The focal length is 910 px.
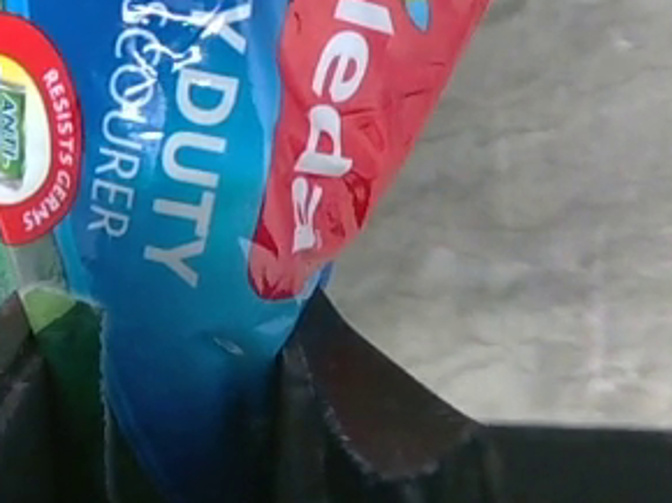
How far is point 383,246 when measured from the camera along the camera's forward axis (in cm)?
19.5

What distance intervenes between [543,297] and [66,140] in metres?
0.134

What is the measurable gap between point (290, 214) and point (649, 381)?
0.140 m

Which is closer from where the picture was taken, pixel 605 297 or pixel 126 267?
pixel 126 267

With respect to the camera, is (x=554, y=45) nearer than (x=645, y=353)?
Yes

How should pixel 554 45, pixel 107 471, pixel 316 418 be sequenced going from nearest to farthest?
pixel 316 418 < pixel 107 471 < pixel 554 45

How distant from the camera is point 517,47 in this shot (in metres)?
0.182

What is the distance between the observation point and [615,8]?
0.181 metres

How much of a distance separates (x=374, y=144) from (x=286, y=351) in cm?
2.4

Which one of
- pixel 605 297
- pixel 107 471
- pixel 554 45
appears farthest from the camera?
pixel 605 297

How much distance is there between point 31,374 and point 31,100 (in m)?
0.028

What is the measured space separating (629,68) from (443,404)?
0.396ft

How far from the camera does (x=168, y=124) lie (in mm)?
91

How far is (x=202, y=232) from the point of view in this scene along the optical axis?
9.6 cm

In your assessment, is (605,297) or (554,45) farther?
(605,297)

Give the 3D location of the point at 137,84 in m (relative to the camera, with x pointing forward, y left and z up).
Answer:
(0.090, 0.020, 0.017)

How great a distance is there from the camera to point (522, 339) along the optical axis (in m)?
0.207

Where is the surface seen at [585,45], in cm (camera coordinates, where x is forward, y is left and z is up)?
(18.3, -4.9, 4.1)

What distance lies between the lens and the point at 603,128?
0.191 meters

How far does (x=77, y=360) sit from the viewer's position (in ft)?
0.331

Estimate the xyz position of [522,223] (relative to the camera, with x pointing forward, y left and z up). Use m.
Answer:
(0.196, -0.038, 0.006)

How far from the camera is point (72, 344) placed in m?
0.100

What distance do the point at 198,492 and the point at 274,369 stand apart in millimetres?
19
